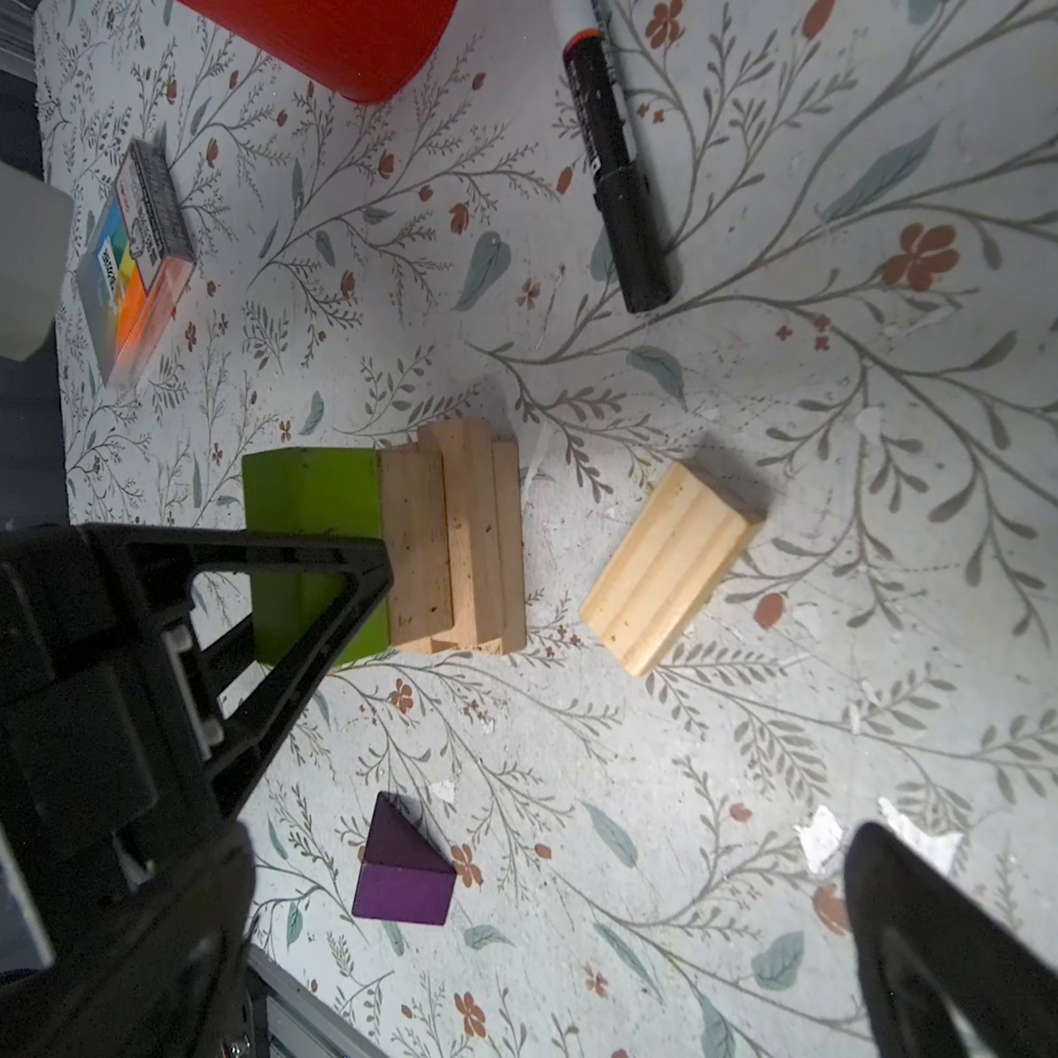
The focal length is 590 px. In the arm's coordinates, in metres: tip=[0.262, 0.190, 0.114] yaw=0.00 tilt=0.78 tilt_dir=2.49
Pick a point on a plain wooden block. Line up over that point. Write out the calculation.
Plain wooden block: pixel (689, 534)
Where the gripper would land: (760, 688)
Gap right in the image ≈ -0.016 m
Gap up in the image ≈ 0.043 m
Image right, in the arm's axes = (cos(yaw), sin(yaw)) = (cos(0.00), sin(0.00)) = (1.000, 0.000)
Image up, in the arm's axes = (-sin(yaw), cos(yaw)) = (0.000, 1.000)
Move = gap right × image right + gap up × image up = -0.016 × (1.000, 0.000) + 0.043 × (0.000, 1.000) = (-0.016, 0.043) m
Target = tip + move = (0.262, 0.190) + (-0.016, 0.043) = (0.246, 0.233) m
Distance to move = √((-0.016)² + 0.043²) = 0.046 m
Already lined up (within 0.02 m)? 0.046 ≥ 0.02, so no
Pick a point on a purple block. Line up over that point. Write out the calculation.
Purple block: pixel (407, 879)
Where the gripper would land: (760, 688)
Gap right in the image ≈ -0.147 m
Gap up in the image ≈ -0.102 m
Image right, in the arm's axes = (cos(yaw), sin(yaw)) = (cos(0.00), sin(0.00)) = (1.000, 0.000)
Image up, in the arm's axes = (-sin(yaw), cos(yaw)) = (0.000, 1.000)
Move = gap right × image right + gap up × image up = -0.147 × (1.000, 0.000) + (-0.102) × (0.000, 1.000) = (-0.147, -0.102) m
Target = tip + move = (0.262, 0.190) + (-0.147, -0.102) = (0.115, 0.088) m
Distance to move = √((-0.147)² + (-0.102)²) = 0.179 m
Already lined up (within 0.02 m)? 0.179 ≥ 0.02, so no
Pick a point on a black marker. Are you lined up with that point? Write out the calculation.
Black marker: pixel (619, 185)
Where the gripper would land: (760, 688)
Gap right in the image ≈ -0.037 m
Gap up in the image ≈ 0.143 m
Image right, in the arm's axes = (cos(yaw), sin(yaw)) = (cos(0.00), sin(0.00)) = (1.000, 0.000)
Image up, in the arm's axes = (-sin(yaw), cos(yaw)) = (0.000, 1.000)
Move = gap right × image right + gap up × image up = -0.037 × (1.000, 0.000) + 0.143 × (0.000, 1.000) = (-0.037, 0.143) m
Target = tip + move = (0.262, 0.190) + (-0.037, 0.143) = (0.225, 0.333) m
Distance to move = √((-0.037)² + 0.143²) = 0.148 m
Lined up (within 0.02 m)? 0.148 ≥ 0.02, so no
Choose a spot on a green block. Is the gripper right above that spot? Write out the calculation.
Green block: pixel (313, 490)
Where the gripper would land: (760, 688)
Gap right in the image ≈ -0.102 m
Gap up in the image ≈ 0.055 m
Image right, in the arm's axes = (cos(yaw), sin(yaw)) = (cos(0.00), sin(0.00)) = (1.000, 0.000)
Image up, in the arm's axes = (-sin(yaw), cos(yaw)) = (0.000, 1.000)
Move = gap right × image right + gap up × image up = -0.102 × (1.000, 0.000) + 0.055 × (0.000, 1.000) = (-0.102, 0.055) m
Target = tip + move = (0.262, 0.190) + (-0.102, 0.055) = (0.160, 0.245) m
Distance to move = √((-0.102)² + 0.055²) = 0.116 m
Lined up (within 0.02 m)? 0.116 ≥ 0.02, so no
